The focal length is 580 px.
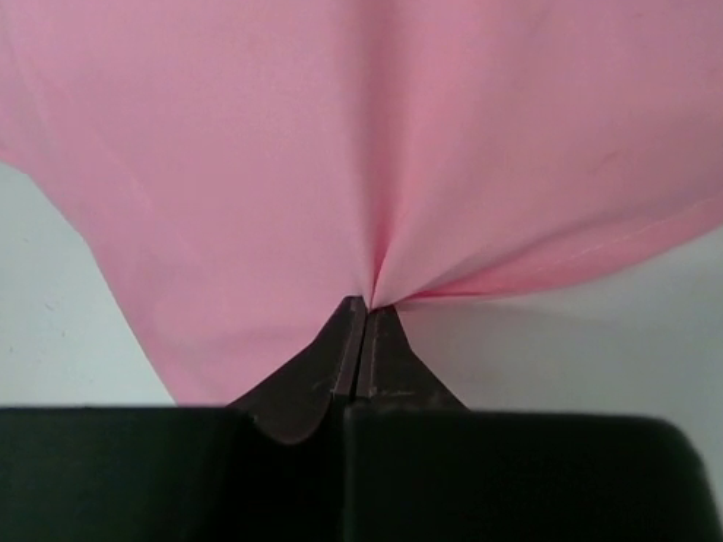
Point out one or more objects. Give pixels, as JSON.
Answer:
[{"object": "pillowcase", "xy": [405, 84]}]

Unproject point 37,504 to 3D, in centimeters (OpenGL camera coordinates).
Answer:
(-1.8, -1.3, -3.2)

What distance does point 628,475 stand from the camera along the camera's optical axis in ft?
0.10

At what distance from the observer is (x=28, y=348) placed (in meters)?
0.48

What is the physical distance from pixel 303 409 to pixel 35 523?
0.05 metres

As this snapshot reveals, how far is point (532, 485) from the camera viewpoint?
0.03 m

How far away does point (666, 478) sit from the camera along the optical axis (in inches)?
1.23

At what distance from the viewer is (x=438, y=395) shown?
8.6 cm

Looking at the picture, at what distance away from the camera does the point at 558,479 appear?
32 mm

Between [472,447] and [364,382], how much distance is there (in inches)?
2.38

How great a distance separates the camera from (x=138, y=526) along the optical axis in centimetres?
3.1

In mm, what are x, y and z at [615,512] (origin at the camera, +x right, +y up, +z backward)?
(14, -13, -30)

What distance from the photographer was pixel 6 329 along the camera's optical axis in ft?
1.60
